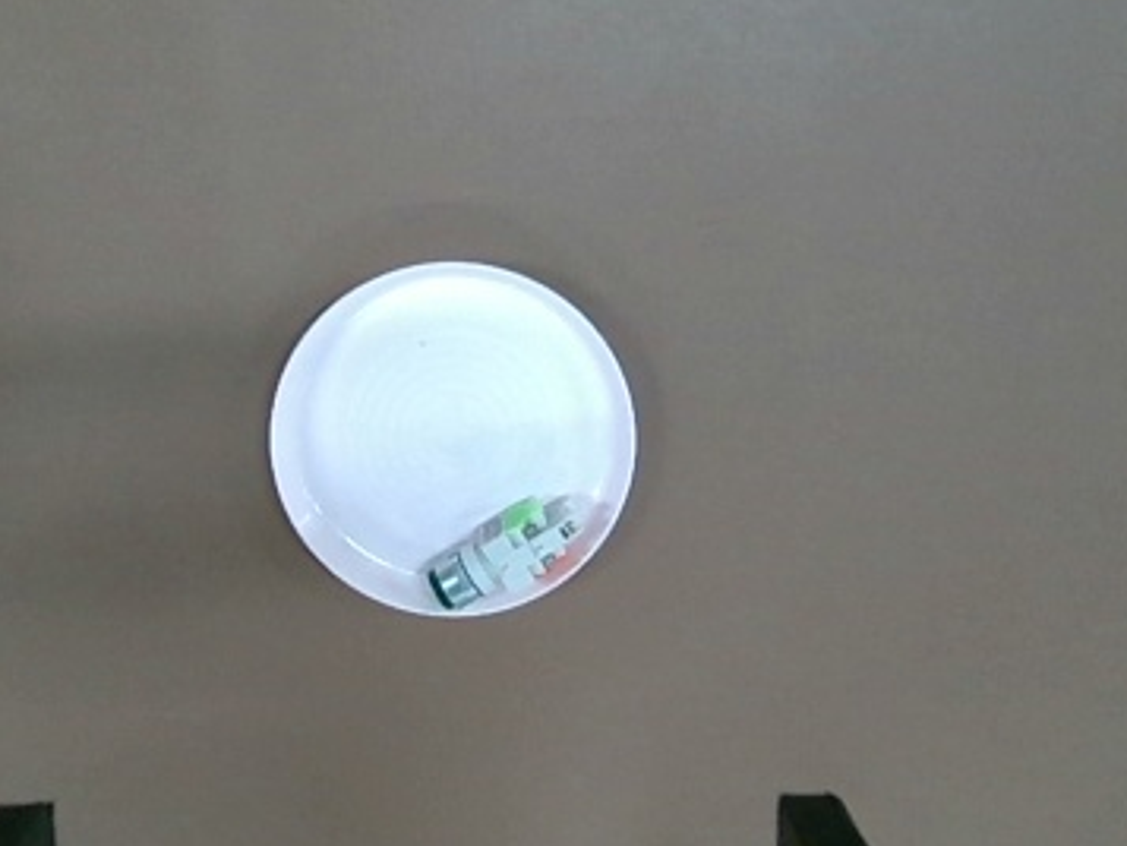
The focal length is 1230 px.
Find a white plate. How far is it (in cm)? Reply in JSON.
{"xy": [453, 389], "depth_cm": 62.8}
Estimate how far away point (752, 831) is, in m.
0.68
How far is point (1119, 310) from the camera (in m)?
0.62
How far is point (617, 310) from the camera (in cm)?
62.2
